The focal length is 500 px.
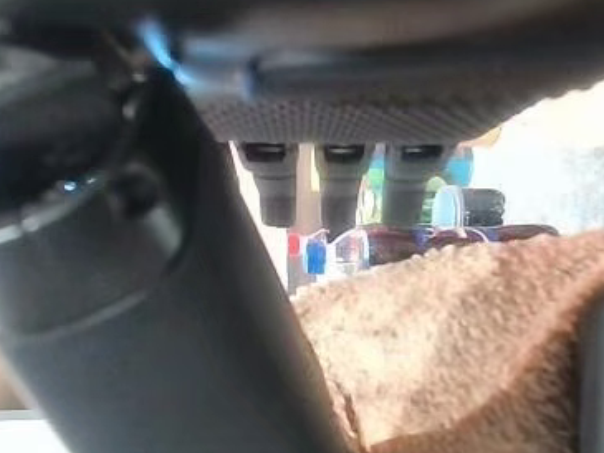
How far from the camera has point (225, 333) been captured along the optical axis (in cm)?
6.2

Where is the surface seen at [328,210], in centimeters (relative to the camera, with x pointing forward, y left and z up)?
(13.8, -0.7, 0.4)

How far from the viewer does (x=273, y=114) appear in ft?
0.261

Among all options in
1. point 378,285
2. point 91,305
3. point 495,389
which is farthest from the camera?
point 378,285

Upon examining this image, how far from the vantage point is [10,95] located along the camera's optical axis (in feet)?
0.158

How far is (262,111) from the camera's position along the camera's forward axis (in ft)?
0.253

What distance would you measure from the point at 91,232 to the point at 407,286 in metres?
0.076

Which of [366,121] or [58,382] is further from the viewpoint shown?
[366,121]

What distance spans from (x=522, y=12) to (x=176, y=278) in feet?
0.155

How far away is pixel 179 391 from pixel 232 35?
0.138ft

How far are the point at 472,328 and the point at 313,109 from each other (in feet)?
0.168

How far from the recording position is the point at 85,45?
51 millimetres

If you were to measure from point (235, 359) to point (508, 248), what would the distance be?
6.3cm

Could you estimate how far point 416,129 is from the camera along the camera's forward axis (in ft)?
0.285

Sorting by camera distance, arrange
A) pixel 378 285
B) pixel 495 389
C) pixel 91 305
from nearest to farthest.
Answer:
pixel 91 305 < pixel 495 389 < pixel 378 285

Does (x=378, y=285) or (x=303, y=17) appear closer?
(x=303, y=17)

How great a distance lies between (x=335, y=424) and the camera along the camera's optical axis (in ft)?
0.274

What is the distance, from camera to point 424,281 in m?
0.107

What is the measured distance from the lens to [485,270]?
0.326 feet

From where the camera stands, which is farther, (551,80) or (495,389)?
(495,389)

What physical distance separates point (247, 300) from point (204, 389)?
1.3 cm

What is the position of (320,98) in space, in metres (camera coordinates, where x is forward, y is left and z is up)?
(0.066, -0.002, 0.016)

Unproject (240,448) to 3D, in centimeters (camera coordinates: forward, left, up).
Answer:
(6.8, 0.9, -3.1)
